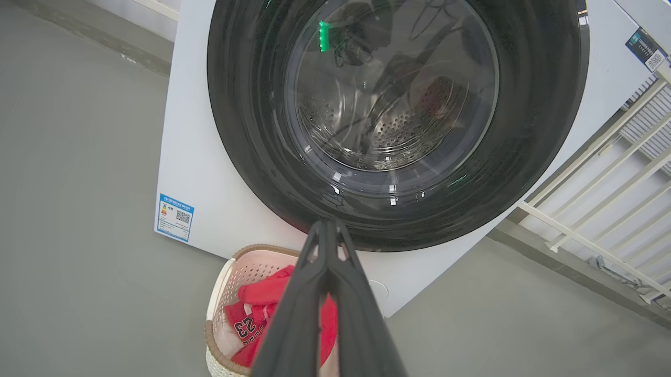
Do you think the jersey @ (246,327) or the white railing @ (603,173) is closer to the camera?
jersey
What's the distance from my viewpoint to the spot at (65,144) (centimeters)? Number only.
56.9
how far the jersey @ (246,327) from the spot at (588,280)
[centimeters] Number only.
155.1
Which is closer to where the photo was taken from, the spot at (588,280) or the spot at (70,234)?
spot at (70,234)
